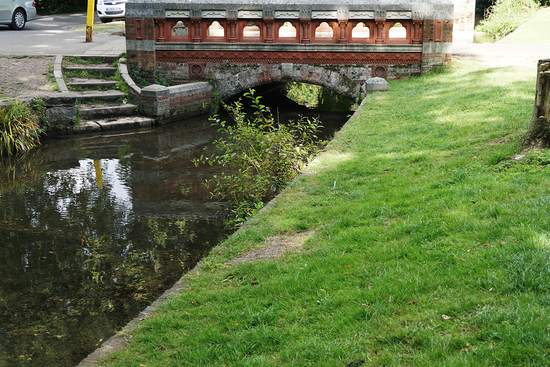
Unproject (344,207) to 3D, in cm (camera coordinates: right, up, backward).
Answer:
(68, -24, -532)

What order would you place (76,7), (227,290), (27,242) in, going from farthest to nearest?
(76,7), (27,242), (227,290)

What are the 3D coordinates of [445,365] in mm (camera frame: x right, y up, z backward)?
(872, -931, -2783)

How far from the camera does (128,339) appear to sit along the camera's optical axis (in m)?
3.56

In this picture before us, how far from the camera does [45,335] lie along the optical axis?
4629 millimetres

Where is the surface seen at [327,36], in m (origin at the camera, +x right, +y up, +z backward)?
(1.39, 3.86, -14.21)

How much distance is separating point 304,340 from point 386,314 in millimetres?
537

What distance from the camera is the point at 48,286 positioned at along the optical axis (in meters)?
5.48

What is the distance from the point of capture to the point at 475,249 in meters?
3.90

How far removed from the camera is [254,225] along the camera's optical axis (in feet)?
17.3

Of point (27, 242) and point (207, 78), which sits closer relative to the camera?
point (27, 242)

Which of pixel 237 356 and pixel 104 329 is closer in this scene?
pixel 237 356

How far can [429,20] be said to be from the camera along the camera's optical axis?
12880 millimetres

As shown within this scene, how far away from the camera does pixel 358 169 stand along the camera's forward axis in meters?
6.44

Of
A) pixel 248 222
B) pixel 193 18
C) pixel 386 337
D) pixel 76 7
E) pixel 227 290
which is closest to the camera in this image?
pixel 386 337

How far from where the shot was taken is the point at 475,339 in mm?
2952

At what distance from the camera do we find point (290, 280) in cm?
400

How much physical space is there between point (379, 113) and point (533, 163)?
4.29 m

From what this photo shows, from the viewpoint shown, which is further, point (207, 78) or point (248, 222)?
point (207, 78)

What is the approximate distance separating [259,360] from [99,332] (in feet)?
6.86

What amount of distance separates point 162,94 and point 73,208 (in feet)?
18.4

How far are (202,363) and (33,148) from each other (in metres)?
8.83

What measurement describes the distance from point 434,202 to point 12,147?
8.31 m
